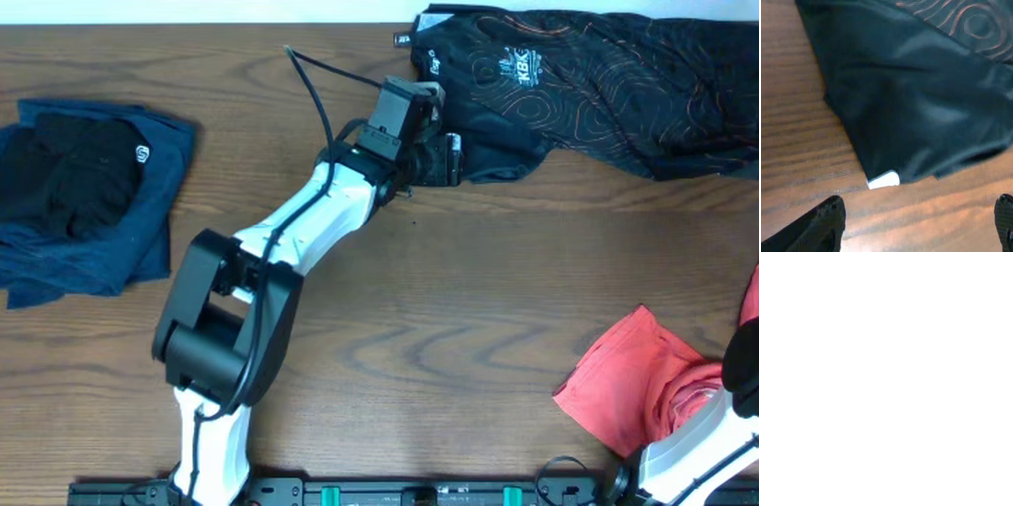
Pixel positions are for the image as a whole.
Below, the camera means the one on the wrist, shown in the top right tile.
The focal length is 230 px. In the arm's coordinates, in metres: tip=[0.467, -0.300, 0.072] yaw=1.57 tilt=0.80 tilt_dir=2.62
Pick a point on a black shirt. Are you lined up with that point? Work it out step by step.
Black shirt: at (926, 105)
Spot straight below the gripper: (870, 194)
Offset right in the picture ≈ 0.040 m
Offset up in the picture ≈ 0.069 m
Picture right, in the arm's axes = (cos(yaw), sin(yaw)) = (cos(1.57), sin(1.57)) = (0.001, 1.000)
Picture up, in the arm's axes = (-sin(yaw), cos(yaw)) = (-1.000, 0.001)
Move = offset right × picture right + offset up × picture up = 0.040 × (0.001, 1.000) + 0.069 × (-1.000, 0.001) = (-0.069, 0.040) m
Goal = tip + move = (0.467, -0.300) + (-0.069, 0.040) = (0.398, -0.260) m
Distance to move = √((-0.069)² + 0.040²) = 0.080 m
Lined up (within 0.02 m)? 0.080 ≥ 0.02, so no
